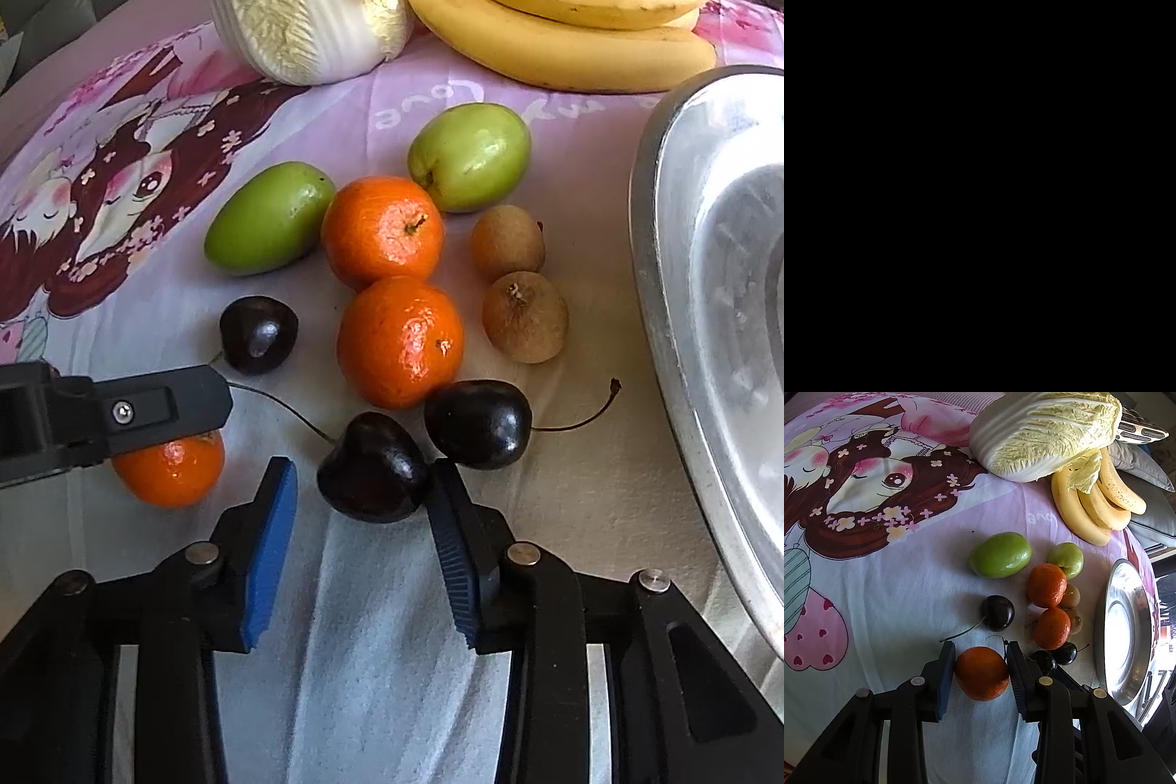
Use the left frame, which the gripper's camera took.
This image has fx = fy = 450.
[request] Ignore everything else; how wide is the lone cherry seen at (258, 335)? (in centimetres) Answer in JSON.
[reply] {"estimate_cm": 2.6}
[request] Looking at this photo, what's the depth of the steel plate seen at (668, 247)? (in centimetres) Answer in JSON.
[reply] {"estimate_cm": 10.1}
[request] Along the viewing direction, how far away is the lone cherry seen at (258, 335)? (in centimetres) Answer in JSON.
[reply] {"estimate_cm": 14.1}
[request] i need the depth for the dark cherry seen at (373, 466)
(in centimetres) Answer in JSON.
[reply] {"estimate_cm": 10.7}
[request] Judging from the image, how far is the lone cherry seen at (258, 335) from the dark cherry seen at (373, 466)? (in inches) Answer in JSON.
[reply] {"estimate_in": 2.3}
